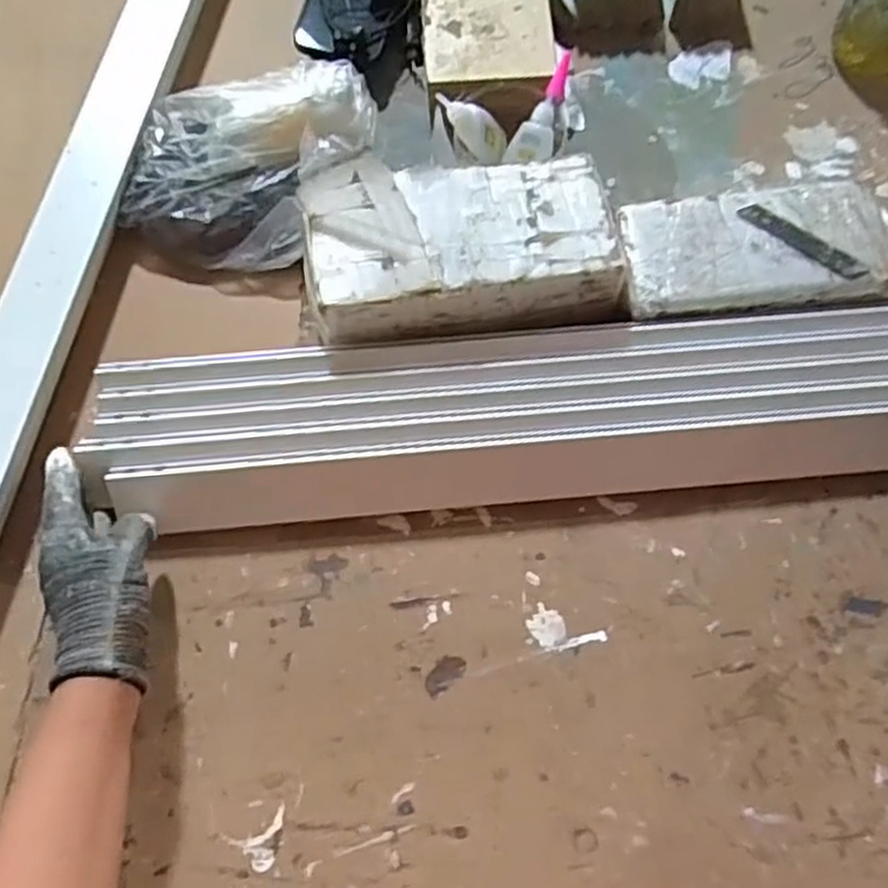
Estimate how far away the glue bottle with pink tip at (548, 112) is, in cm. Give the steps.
Edges: (571, 49), (504, 163)
Physical span ≈ 10.7 cm
Span in the image = sqrt((571 - 504)^2 + (163 - 49)^2) = 132 px
Focal length ≈ 770 px
Distance = focal length * physical span / span in the image = 770 * 10.7 / 132 = 62.4 cm
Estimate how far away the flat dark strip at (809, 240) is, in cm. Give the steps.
Edges: (742, 207), (863, 276)
Physical span ≈ 10.4 cm
Span in the image = sqrt((863 - 742)^2 + (276 - 207)^2) = 139 px
Distance = focal length * physical span / span in the image = 770 * 10.4 / 139 = 57.6 cm
